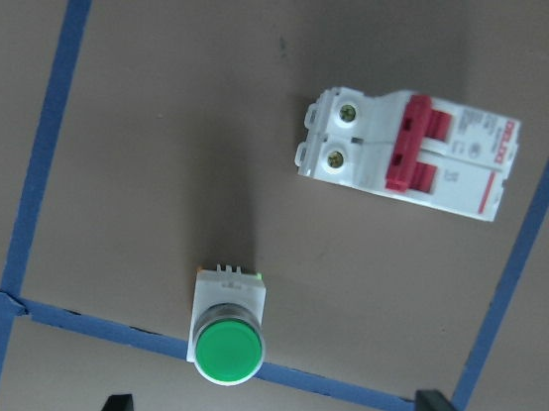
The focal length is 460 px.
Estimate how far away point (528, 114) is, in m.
0.22
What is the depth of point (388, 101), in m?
0.16
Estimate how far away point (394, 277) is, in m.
0.23
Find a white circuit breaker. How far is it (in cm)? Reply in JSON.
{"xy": [406, 146], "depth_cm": 14.6}
